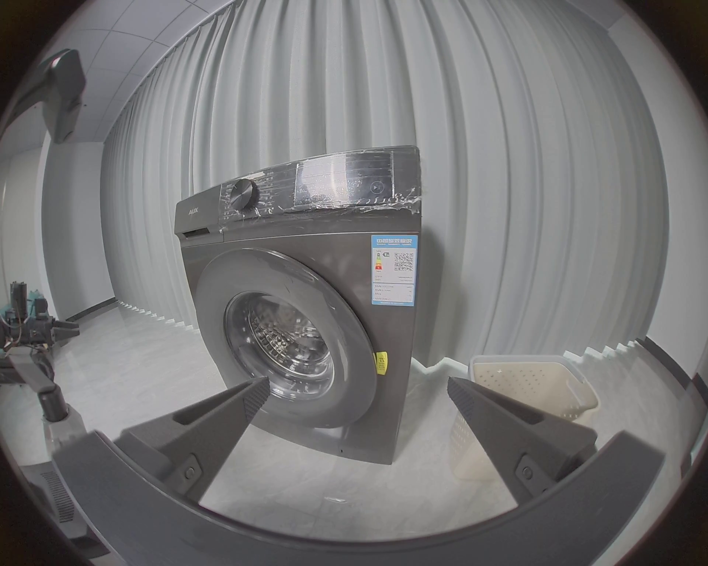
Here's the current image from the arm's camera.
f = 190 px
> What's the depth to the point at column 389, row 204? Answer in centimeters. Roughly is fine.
25 centimeters
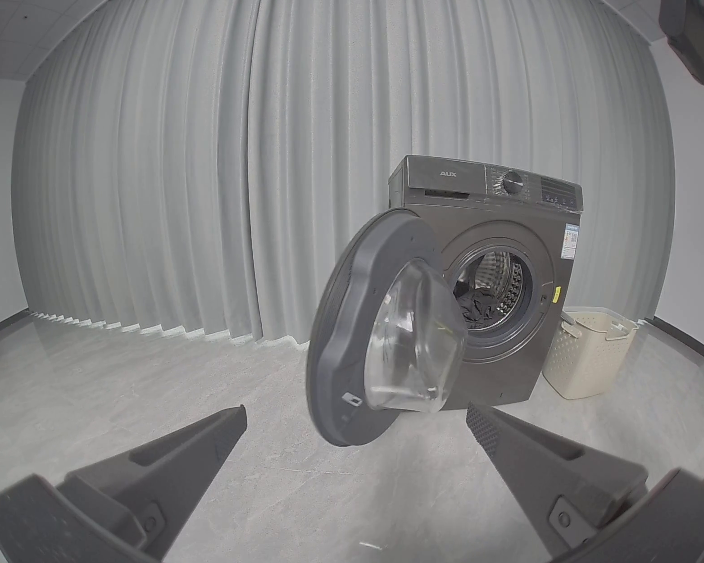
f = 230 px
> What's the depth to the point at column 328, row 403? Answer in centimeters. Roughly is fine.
27 centimeters
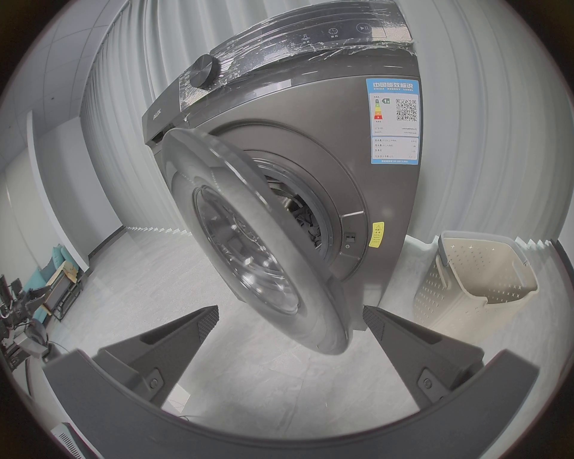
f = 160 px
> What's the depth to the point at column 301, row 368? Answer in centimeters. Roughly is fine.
44 centimeters
